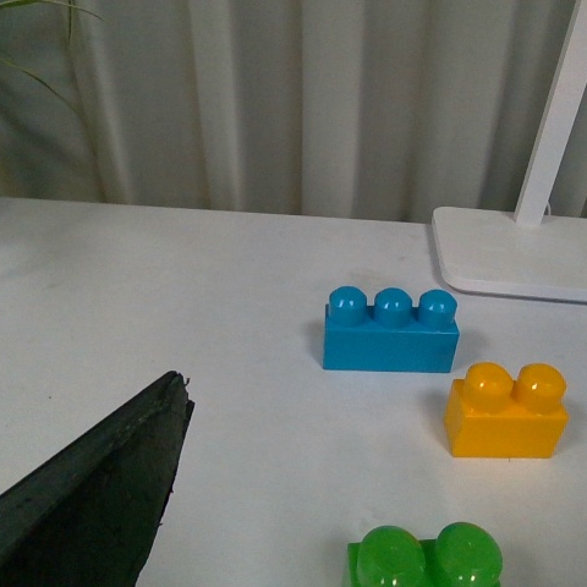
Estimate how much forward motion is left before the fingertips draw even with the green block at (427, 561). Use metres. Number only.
0.04

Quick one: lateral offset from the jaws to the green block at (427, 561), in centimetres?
3 to the right

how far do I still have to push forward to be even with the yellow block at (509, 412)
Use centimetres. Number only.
13

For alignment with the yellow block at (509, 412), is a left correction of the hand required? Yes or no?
No

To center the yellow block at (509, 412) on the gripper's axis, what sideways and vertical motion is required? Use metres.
0.09 to the right, 0.13 down

